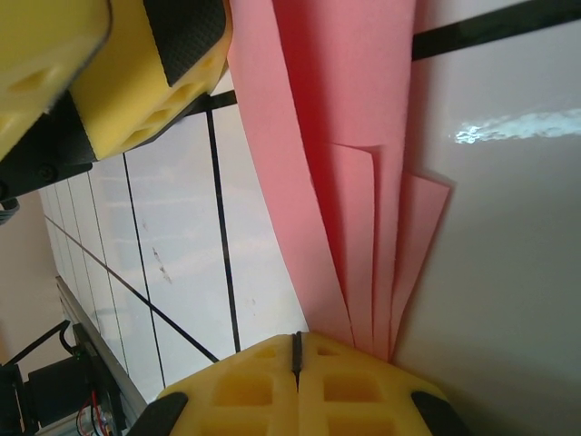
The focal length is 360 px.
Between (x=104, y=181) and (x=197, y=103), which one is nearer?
(x=197, y=103)

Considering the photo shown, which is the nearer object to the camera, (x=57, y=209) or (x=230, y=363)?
(x=230, y=363)

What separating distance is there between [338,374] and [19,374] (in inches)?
18.45

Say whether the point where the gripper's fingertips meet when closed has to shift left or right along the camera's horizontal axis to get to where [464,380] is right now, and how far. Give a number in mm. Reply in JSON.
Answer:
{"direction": "right", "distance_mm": 29}

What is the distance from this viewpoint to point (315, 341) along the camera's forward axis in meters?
0.08

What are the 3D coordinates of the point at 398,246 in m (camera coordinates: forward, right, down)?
(0.067, 0.020, 0.005)

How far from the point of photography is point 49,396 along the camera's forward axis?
1.260ft

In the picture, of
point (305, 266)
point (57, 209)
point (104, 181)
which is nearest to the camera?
point (305, 266)

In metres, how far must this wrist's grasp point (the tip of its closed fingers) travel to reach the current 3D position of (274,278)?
0.02

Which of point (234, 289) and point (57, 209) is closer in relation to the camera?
point (234, 289)

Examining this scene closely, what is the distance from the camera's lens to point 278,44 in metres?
0.07

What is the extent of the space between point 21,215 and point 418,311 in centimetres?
72.1

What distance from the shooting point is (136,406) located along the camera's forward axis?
0.997ft

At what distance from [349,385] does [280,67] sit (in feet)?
0.22

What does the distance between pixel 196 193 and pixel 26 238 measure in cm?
64.4

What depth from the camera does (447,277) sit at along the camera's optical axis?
62mm

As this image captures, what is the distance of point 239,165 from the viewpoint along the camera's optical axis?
10.6 cm

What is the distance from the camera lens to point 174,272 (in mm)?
166

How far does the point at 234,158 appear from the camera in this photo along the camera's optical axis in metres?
0.11

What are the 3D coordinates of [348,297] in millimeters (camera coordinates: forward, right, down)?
(78, 13, 17)

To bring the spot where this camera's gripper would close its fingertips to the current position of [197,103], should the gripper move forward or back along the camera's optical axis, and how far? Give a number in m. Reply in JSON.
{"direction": "forward", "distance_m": 0.019}

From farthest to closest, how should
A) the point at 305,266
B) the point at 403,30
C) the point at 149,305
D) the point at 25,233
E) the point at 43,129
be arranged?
the point at 25,233 > the point at 149,305 > the point at 43,129 > the point at 305,266 > the point at 403,30

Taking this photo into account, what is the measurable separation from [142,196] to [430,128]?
15.7 centimetres

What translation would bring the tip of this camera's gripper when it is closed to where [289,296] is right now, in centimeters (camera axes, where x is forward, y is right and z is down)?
(0.7, -0.2, -1.4)

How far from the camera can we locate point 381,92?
0.06 m

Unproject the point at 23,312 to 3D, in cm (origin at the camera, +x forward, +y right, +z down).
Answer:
(63.7, -47.9, 16.2)

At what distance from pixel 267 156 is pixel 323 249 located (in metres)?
0.03
